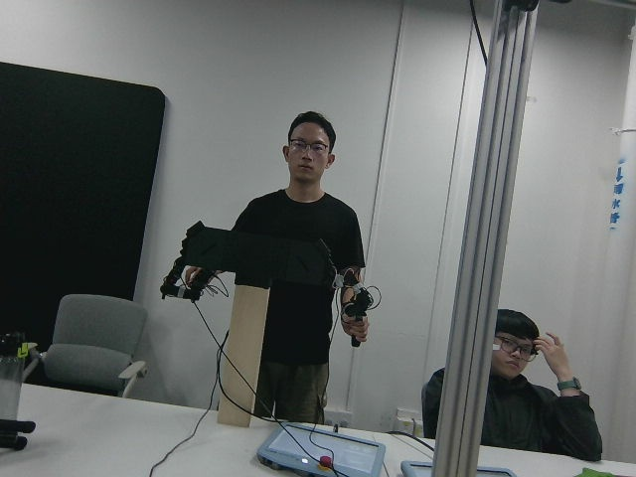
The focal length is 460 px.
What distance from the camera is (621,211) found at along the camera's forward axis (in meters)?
2.420

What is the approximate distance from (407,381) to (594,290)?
1220 mm

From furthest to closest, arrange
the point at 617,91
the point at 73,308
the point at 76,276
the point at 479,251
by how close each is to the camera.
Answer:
the point at 617,91, the point at 76,276, the point at 73,308, the point at 479,251

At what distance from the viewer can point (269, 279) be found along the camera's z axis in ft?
4.350

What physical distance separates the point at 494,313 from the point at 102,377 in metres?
2.013

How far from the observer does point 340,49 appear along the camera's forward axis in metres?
2.691

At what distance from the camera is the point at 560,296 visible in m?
2.733

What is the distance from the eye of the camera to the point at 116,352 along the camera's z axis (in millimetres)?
2269

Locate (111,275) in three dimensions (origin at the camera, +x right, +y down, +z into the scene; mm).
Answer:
(-1094, 184, 2444)

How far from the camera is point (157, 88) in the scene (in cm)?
253.9

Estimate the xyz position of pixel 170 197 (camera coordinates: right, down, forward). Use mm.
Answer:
(-835, -247, 2604)

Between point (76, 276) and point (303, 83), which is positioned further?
point (303, 83)

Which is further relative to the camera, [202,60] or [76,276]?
[202,60]

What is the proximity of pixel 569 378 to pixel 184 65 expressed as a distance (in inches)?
95.12

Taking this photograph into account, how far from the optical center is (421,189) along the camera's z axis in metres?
2.699

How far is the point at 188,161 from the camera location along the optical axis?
2.615m

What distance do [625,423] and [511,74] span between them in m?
2.429

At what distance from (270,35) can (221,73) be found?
1.188 ft

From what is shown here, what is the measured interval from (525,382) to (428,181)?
4.450 ft

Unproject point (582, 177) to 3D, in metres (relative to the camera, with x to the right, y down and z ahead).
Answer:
(1.575, -0.380, 2.751)

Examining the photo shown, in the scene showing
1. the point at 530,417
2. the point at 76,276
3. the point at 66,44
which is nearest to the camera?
the point at 530,417

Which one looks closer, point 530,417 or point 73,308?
point 530,417

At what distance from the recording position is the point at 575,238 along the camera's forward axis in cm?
274.4
